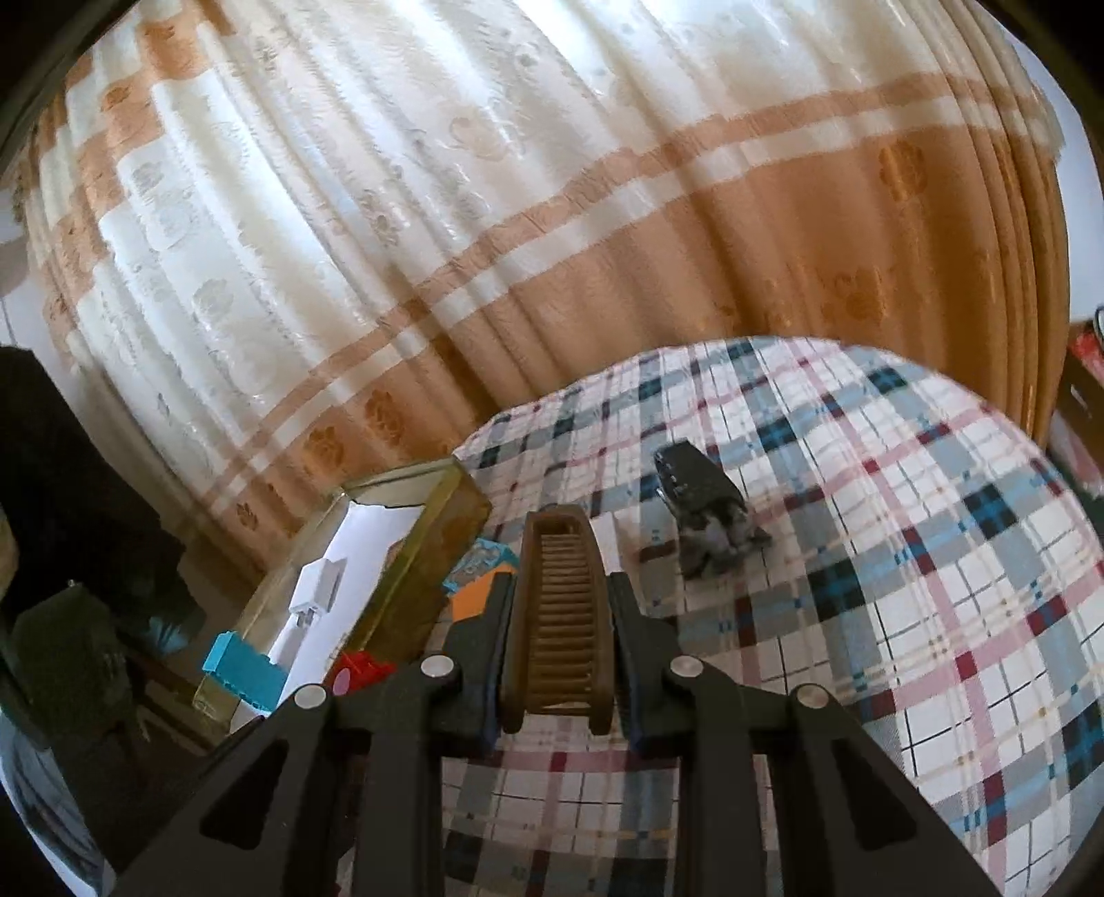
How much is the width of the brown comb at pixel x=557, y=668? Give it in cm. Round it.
2
